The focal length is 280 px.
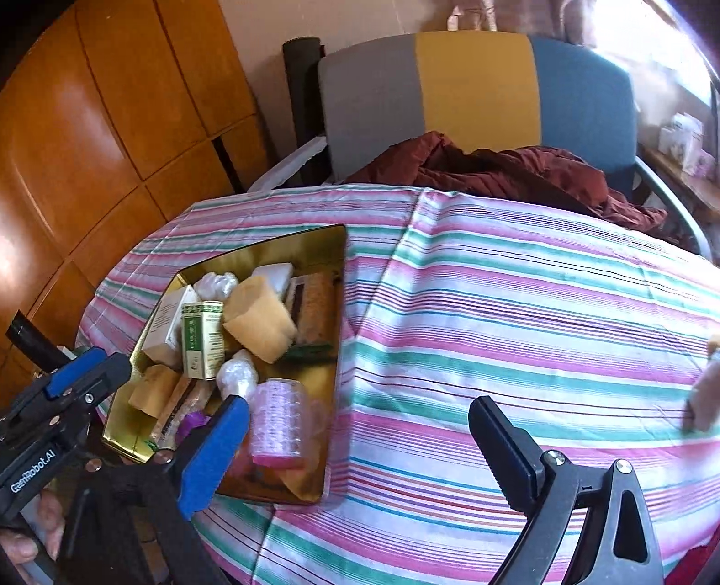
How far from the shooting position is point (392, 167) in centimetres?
54.8

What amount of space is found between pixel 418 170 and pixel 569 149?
1.884 ft

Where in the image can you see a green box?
[202, 340]

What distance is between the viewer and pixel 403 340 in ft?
0.842

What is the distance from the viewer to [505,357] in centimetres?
21.6

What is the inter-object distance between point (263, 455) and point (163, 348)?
0.628ft

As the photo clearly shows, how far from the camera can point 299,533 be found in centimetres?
14.8

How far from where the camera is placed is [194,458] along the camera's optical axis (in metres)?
0.063

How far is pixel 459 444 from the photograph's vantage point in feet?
0.573

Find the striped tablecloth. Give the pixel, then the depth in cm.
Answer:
[519, 316], 24.1 cm

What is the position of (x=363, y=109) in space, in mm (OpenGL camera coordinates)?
(14, 645, -840)

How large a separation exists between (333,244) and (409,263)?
0.303 feet

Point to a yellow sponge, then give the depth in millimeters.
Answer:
(259, 319), 224 millimeters

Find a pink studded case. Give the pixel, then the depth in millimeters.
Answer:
(277,422), 180 millimeters

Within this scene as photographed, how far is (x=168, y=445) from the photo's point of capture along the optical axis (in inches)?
7.37

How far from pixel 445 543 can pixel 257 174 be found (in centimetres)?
149.2

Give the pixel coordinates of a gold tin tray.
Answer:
(339, 252)

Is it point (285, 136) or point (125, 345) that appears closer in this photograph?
point (125, 345)

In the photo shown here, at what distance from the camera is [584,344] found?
0.665ft

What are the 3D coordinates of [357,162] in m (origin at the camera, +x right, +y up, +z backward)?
(-0.007, 0.488, -0.972)

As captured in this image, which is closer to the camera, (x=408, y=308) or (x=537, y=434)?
(x=537, y=434)

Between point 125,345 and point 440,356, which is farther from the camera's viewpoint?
point 125,345
